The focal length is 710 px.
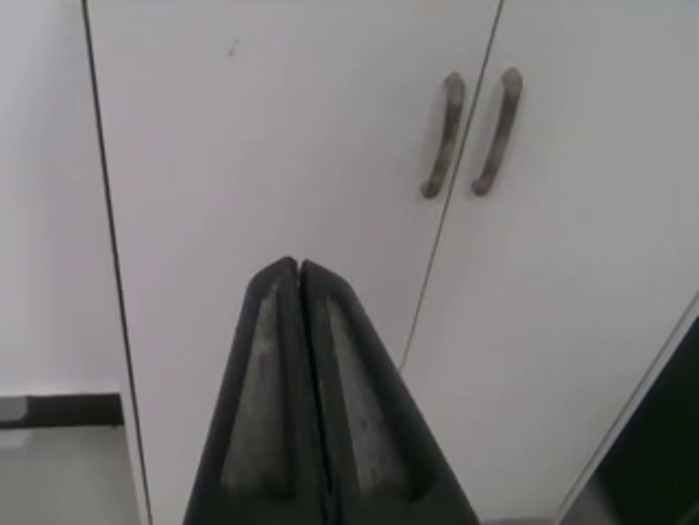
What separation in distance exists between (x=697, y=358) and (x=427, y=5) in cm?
61.7

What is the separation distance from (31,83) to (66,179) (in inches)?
4.09

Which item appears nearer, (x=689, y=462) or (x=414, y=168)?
(x=414, y=168)

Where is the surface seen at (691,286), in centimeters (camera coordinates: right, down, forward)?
(27.2, 2.1, 61.6)

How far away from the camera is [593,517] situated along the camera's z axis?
97.6cm

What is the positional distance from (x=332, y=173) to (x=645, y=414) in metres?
0.650

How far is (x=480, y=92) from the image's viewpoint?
0.466m

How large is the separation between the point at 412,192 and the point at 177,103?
174mm

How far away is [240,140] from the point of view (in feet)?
1.491

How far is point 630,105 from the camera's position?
0.494 meters

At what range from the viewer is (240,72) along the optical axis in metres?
0.424

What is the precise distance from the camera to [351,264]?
0.539 m

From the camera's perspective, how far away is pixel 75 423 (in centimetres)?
92.2

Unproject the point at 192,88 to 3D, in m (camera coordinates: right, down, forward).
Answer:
(-0.095, -0.104, 0.424)

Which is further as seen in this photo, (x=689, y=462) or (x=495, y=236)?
(x=689, y=462)

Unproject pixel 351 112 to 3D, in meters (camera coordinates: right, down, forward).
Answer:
(-0.001, -0.093, 0.457)

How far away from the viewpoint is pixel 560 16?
444 mm

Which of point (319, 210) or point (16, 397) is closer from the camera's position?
point (319, 210)

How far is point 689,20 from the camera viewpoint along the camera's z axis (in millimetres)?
464

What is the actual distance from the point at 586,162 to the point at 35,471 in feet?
2.489

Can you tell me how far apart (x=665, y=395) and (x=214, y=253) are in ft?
2.123
